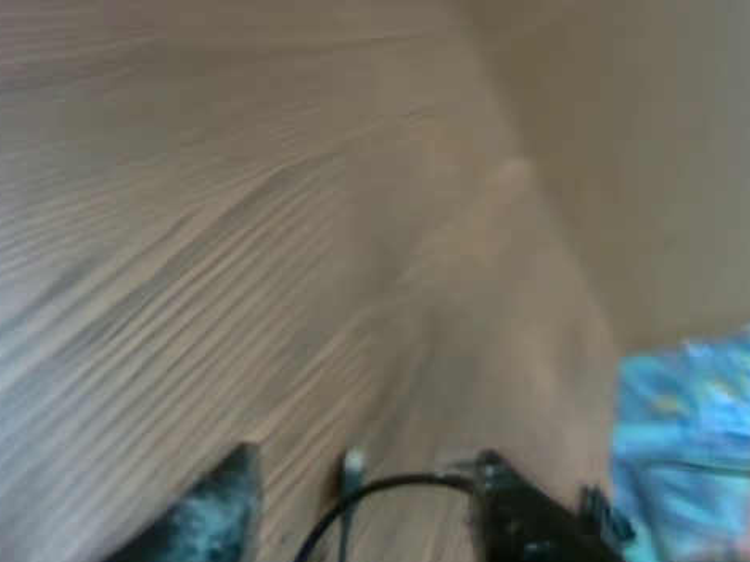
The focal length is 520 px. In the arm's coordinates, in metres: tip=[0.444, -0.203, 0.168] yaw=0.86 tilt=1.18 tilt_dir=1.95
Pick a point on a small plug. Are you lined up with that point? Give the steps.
Small plug: pixel (351, 467)
Spot straight below the gripper: (30, 518)
Offset right in the picture ≈ 0.180 m
Offset up in the picture ≈ 0.044 m
Picture right, in the arm's axes = (cos(yaw), sin(yaw)) = (cos(0.86), sin(0.86)) = (0.652, 0.758)
Picture up, in the arm's axes = (-sin(yaw), cos(yaw)) = (-0.758, 0.652)
Move = offset right * picture right + offset up * picture up = 0.180 * (0.652, 0.758) + 0.044 * (-0.758, 0.652) = (0.084, 0.165) m
Target = tip + move = (0.444, -0.203) + (0.084, 0.165) = (0.528, -0.038) m
Length of the move = sqrt(0.084^2 + 0.165^2) = 0.185 m
Lined up (within 0.02 m)? 0.185 >= 0.02, so no
